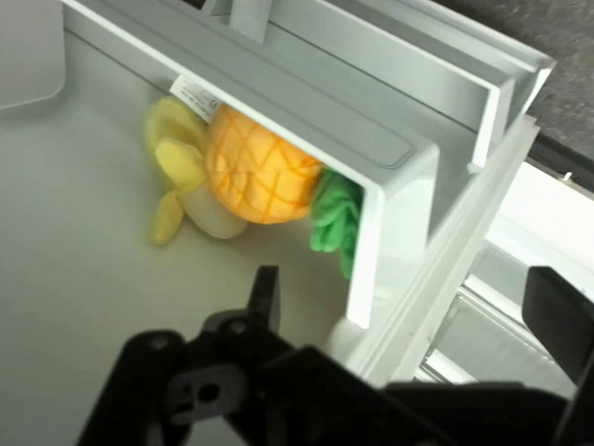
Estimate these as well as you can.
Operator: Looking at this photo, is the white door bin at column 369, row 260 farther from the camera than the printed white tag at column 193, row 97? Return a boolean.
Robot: False
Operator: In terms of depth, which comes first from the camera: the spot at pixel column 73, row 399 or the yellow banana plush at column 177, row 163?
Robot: spot at pixel column 73, row 399
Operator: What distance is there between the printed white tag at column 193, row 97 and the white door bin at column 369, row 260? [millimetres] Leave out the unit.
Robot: 196
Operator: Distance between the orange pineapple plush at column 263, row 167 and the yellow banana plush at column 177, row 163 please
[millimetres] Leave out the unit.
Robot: 109
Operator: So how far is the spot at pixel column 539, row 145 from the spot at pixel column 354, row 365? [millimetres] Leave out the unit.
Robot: 988
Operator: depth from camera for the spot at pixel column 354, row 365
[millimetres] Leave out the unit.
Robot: 259
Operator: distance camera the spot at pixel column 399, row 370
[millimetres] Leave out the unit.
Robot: 340
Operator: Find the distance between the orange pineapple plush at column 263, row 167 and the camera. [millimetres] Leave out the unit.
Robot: 284
